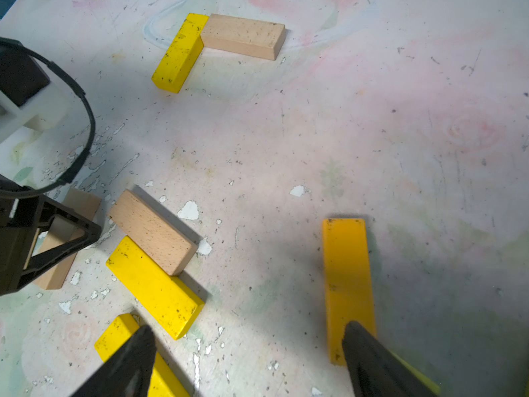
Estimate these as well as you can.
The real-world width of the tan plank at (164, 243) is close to 3.1 cm.
